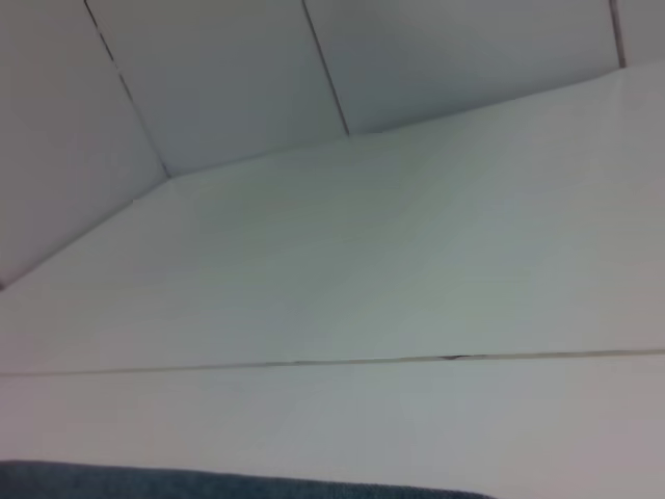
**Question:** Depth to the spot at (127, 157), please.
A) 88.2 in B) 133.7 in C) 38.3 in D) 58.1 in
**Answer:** C)

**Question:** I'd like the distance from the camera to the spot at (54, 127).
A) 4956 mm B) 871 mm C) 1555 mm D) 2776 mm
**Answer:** B)

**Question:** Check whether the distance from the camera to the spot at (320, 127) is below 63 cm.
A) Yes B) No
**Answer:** B)

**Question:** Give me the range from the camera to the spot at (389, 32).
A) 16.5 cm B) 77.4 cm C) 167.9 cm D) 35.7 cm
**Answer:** B)

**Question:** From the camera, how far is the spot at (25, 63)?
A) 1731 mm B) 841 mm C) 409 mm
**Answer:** B)

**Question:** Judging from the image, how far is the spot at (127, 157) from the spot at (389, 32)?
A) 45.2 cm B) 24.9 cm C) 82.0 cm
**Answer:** A)

